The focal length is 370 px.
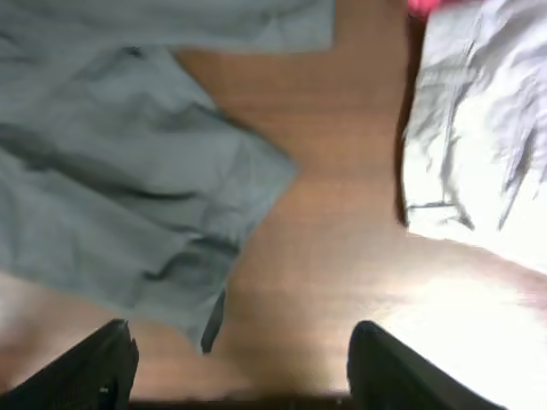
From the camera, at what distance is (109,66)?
38.6cm

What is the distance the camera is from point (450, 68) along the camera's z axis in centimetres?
35.6

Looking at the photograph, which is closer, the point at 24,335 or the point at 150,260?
the point at 150,260

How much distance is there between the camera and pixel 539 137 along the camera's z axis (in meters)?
0.340

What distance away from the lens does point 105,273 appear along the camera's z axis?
0.398 m

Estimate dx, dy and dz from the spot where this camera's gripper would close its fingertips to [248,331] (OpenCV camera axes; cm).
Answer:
(-1.9, 10.8, 31.9)

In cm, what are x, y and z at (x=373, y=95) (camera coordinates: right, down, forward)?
(10.2, -11.3, 39.0)

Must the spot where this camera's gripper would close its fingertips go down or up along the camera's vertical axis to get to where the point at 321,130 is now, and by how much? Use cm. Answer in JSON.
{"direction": "up", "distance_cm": 11.3}

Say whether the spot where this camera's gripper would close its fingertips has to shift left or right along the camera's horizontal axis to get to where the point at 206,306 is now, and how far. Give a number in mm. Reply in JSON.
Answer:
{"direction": "left", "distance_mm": 54}

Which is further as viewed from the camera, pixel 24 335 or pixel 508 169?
pixel 24 335

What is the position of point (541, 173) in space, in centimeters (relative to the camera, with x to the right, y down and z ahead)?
(23.6, -2.8, 34.6)

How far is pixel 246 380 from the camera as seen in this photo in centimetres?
41.9

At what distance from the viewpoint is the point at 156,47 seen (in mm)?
384

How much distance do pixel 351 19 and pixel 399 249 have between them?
0.800 ft

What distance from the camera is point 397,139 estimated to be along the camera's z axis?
0.395m

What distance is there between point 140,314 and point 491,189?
14.25 inches

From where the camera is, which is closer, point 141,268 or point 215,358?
point 141,268

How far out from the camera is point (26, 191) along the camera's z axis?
0.396 meters

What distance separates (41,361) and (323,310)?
1.113 ft

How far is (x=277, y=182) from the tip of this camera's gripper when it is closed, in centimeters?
30.5

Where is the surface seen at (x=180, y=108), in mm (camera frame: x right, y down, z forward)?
(-100, -104, 390)

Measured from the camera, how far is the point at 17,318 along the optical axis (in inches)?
16.24

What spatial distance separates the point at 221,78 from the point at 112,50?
4.87 inches

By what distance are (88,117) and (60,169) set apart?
6.6 centimetres

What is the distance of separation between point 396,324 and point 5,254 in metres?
0.452
